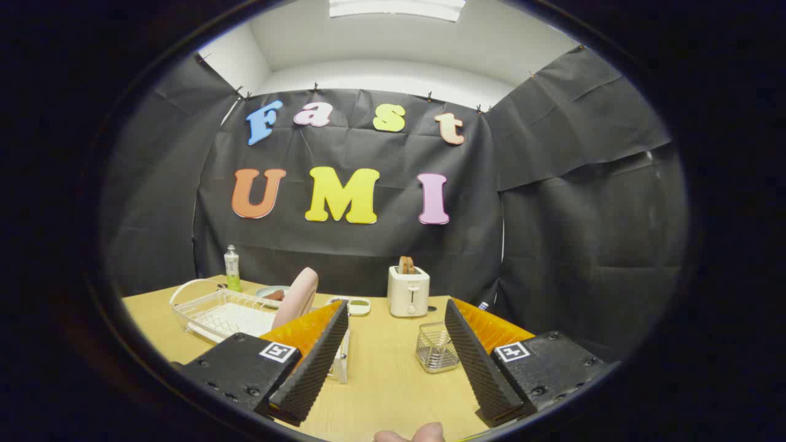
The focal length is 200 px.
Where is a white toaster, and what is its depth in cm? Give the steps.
Position in the image: (408, 286)
Edge pixels: (387, 291), (428, 292)
Span in pixels = sqrt((428 - 387)**2 + (292 - 291)**2) = 41 px
Real span ~ 12.9 cm
Distance from the camera = focal length * real span / span in pixels = 200 * 12.9 / 41 = 62.9 cm
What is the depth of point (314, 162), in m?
0.90
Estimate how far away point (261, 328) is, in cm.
33.9
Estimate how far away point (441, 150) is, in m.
1.06
